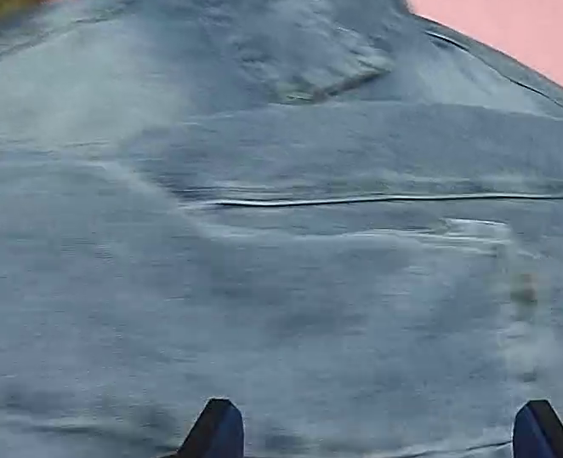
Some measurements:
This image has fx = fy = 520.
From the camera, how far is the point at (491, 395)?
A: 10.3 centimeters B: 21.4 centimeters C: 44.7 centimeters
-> B
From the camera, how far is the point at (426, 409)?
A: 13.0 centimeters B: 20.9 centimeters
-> B
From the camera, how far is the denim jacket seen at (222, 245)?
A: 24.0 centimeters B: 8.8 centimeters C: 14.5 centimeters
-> A
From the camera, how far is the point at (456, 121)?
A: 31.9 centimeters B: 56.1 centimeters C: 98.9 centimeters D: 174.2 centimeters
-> A
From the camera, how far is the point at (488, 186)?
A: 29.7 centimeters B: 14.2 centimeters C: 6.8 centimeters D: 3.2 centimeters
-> A
